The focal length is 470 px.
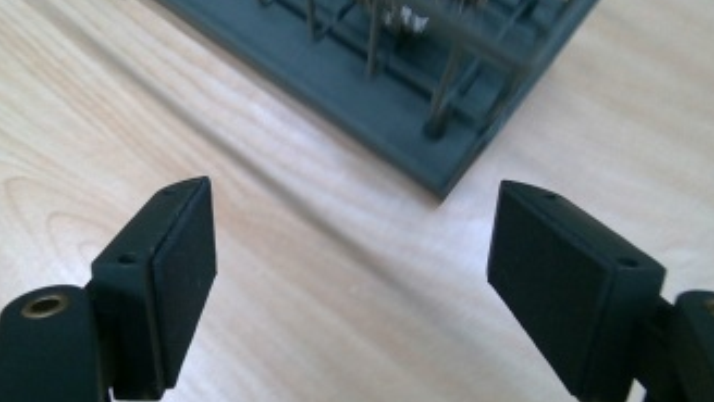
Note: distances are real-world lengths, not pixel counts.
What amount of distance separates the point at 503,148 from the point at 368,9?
85 millimetres

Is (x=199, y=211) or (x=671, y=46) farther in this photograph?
(x=671, y=46)

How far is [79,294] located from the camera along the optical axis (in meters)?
0.066

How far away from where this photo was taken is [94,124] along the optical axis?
0.707 feet

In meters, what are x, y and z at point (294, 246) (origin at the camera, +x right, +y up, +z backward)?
(-0.027, -0.019, -0.201)

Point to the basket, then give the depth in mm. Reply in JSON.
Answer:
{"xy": [345, 74], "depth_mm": 206}

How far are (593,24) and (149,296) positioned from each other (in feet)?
0.811

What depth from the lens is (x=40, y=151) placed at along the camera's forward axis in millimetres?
211

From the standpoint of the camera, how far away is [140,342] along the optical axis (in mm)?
70

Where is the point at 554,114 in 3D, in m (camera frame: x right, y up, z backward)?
(0.089, 0.040, -0.224)

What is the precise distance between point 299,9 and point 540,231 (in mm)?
163

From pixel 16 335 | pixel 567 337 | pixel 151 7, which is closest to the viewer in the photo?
pixel 16 335

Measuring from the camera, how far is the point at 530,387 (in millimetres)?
188

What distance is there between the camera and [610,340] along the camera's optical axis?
0.076 metres

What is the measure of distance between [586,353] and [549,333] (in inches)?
0.40

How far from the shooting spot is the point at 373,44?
7.24 inches

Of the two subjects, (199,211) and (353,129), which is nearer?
(199,211)

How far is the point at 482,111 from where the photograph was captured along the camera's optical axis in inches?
7.68
